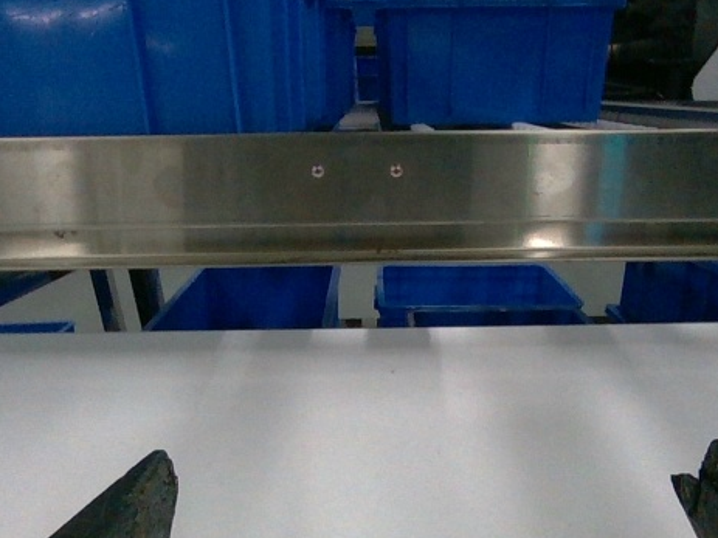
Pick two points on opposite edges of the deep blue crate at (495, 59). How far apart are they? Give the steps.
True size ≈ 31.7 cm
Endpoints: (380, 63), (604, 56)
Apparent size = √((604 − 380)² + (63 − 56)²) = 224 px
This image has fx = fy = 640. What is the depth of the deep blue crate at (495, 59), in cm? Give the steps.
Depth = focal length × true size ÷ apparent size = 640 × 31.7 ÷ 224 = 90.6 cm
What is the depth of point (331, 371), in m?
0.510
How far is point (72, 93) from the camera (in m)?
0.441
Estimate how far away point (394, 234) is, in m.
0.483
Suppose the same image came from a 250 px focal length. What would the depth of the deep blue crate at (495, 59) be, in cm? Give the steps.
Depth = focal length × true size ÷ apparent size = 250 × 31.7 ÷ 224 = 35.4 cm
